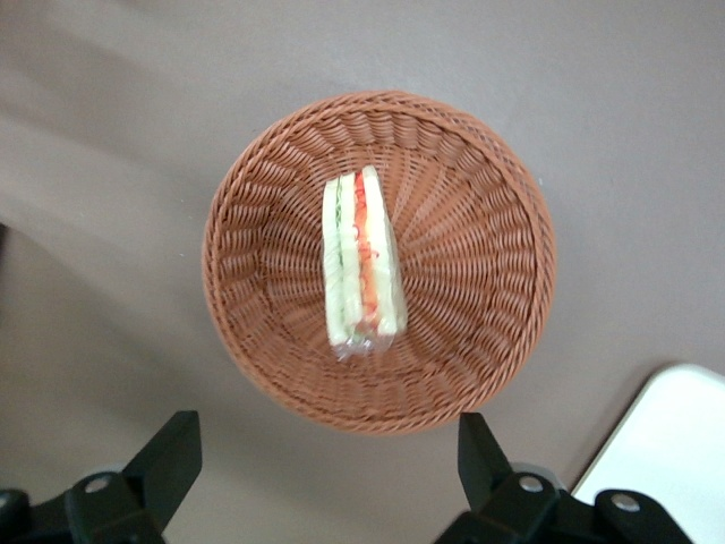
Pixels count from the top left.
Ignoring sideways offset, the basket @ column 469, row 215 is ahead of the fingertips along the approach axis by 237 mm.
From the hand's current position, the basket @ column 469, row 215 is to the right.
